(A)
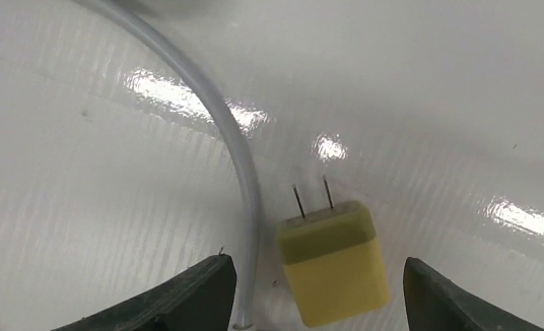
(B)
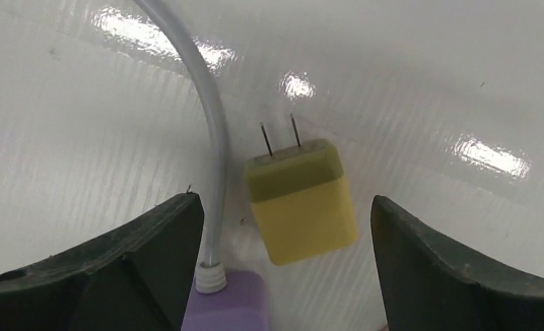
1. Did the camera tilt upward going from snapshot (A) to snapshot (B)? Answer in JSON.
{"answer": "no"}
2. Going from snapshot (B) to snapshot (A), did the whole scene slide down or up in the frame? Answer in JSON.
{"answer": "down"}
